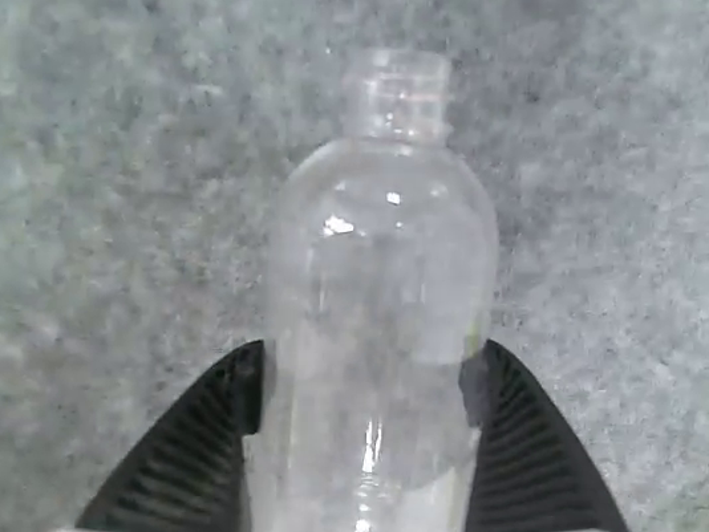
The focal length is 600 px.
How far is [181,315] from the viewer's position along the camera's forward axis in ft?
0.519

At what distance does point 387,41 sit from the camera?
15.3cm

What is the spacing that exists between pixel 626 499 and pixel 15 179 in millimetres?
205

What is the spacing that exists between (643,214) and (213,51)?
131mm

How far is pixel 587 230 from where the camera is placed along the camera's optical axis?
176 millimetres

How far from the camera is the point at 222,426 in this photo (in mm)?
103

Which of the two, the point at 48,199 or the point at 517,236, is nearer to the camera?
the point at 48,199

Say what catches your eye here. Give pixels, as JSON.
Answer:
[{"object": "open-necked bottle", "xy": [376, 276]}]

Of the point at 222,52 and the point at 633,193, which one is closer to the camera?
the point at 222,52

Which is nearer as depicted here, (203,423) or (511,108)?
(203,423)

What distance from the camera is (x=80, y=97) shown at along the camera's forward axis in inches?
5.64

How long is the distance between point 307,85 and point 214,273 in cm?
5.4

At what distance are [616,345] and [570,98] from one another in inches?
3.11

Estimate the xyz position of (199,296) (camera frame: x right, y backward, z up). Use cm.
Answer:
(-4.0, -15.8, -0.8)

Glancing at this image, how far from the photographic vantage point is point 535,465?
92 millimetres

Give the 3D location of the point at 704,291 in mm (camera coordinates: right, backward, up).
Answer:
(114, -189, -8)

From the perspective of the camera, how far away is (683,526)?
20.8 centimetres

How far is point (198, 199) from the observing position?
0.153 meters
